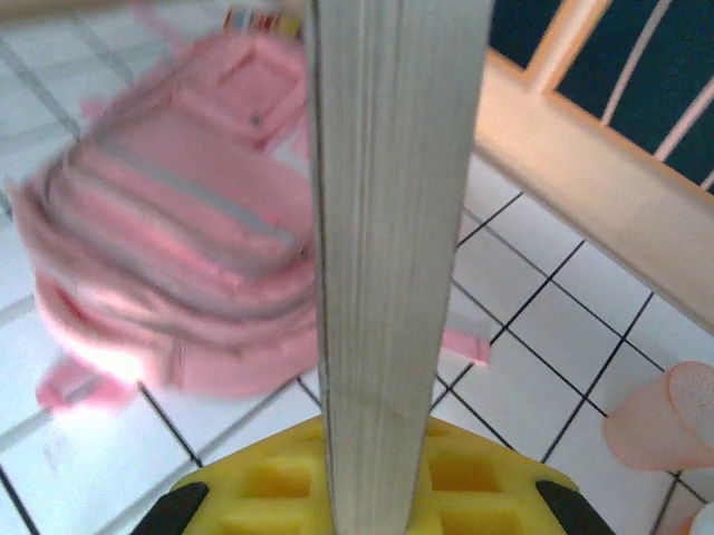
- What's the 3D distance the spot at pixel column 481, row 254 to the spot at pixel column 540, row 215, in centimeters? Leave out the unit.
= 12.5
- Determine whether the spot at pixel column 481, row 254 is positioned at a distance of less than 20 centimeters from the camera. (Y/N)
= N.
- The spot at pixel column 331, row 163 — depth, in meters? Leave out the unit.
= 0.043
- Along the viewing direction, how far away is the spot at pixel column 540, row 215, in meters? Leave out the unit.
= 0.573
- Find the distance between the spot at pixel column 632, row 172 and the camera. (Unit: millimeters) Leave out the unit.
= 519
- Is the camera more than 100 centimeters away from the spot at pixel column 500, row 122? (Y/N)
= N.
